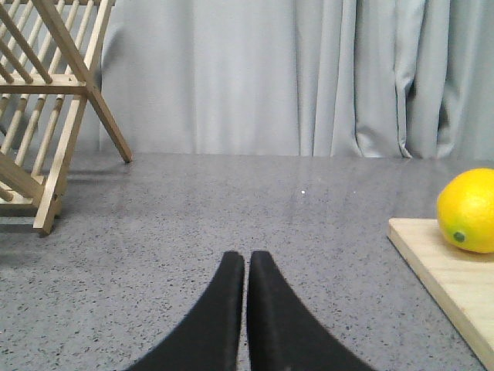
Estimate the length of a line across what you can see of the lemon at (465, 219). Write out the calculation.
Actual size ≈ 7.0 cm
Opposite edges: (465, 172), (465, 249)
Size in the image = 249 − 172 = 77 px
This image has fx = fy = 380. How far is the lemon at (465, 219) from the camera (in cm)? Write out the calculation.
Depth = focal length × actual size ÷ size in the image = 380 × 7.0 ÷ 77 = 34.5 cm
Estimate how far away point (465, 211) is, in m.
0.311
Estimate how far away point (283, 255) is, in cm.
35.6
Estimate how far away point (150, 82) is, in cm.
67.8
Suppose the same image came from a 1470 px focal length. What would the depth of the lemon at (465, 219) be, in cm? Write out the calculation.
Depth = focal length × actual size ÷ size in the image = 1470 × 7.0 ÷ 77 = 133.6 cm
